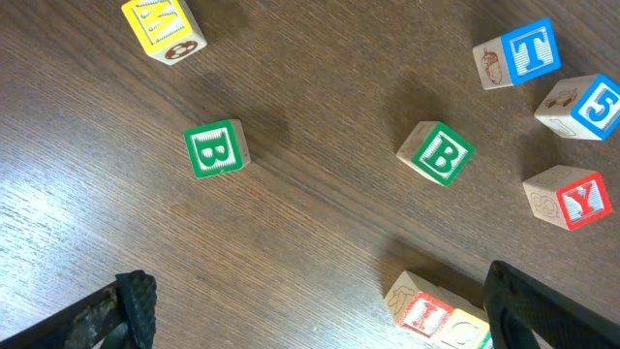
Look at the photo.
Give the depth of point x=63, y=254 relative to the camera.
Approximately 22.7 centimetres
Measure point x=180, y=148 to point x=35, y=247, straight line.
Approximately 13.1 centimetres
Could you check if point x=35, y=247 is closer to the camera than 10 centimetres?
No
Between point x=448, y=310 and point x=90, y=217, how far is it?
Approximately 25.7 centimetres
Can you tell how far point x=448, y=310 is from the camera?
Approximately 20.9 centimetres
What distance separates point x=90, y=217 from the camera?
Approximately 22.3 centimetres
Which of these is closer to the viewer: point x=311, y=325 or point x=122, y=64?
Point x=122, y=64
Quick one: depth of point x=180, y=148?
Approximately 21.6 centimetres
